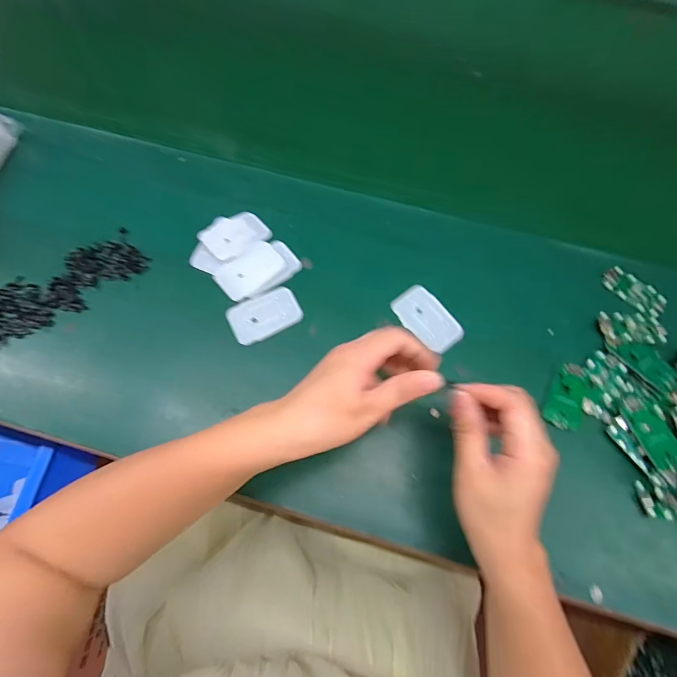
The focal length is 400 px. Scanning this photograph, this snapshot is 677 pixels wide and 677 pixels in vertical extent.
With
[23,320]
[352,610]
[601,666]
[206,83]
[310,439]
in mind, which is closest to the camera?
[310,439]

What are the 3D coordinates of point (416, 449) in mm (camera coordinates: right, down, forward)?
(70, 100, 358)

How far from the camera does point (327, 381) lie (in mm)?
262

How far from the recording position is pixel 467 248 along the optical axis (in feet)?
1.591

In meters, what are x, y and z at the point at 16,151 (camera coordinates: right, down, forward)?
(-0.388, -0.226, 0.477)

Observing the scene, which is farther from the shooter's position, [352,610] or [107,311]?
[107,311]

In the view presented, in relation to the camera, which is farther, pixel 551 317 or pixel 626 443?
pixel 551 317

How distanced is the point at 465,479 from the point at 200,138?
1572 millimetres

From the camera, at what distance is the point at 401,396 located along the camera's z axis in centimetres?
26.1

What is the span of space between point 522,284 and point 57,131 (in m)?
0.573

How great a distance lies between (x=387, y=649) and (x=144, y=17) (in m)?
1.723

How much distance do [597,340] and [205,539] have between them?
1.528 ft

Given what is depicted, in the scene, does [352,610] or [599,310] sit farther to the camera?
[599,310]

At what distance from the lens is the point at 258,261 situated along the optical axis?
1.378 ft

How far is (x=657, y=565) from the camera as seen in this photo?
0.334 metres

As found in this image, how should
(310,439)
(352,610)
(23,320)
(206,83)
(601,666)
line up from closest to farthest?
1. (310,439)
2. (352,610)
3. (23,320)
4. (601,666)
5. (206,83)

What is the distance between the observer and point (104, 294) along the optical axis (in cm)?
41.3

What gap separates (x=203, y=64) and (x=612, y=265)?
58.24 inches

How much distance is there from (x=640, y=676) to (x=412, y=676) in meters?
0.638

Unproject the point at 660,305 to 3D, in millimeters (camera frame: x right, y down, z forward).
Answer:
(339, -35, 417)

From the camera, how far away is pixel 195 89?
4.596 ft

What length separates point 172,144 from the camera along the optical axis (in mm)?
1423

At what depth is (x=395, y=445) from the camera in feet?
1.197
